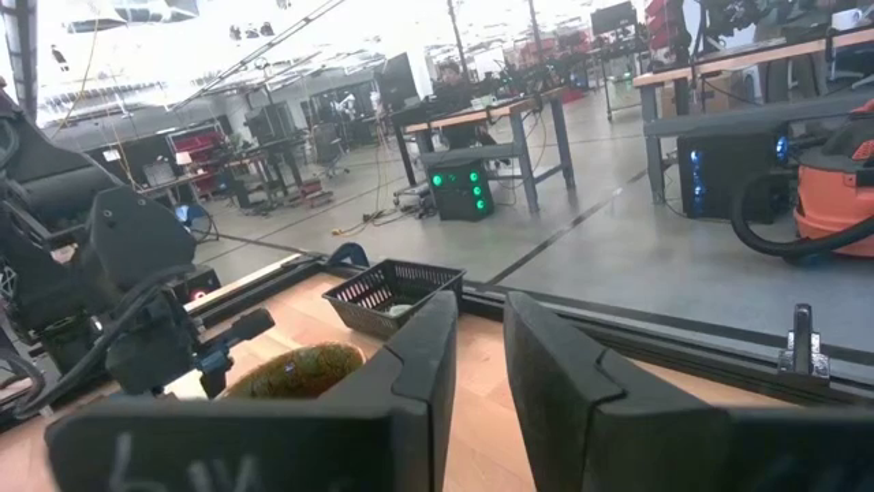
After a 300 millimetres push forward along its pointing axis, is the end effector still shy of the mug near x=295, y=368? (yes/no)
No
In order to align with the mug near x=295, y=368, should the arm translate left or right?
Left
